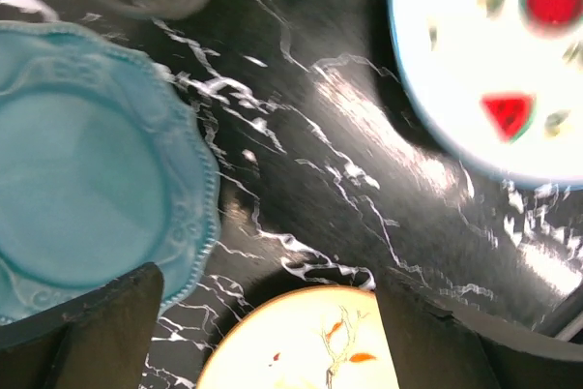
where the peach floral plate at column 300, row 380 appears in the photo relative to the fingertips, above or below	below
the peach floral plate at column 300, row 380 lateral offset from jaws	0.8 inches right
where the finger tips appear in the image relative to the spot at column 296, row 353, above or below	above
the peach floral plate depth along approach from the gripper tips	0.6 inches
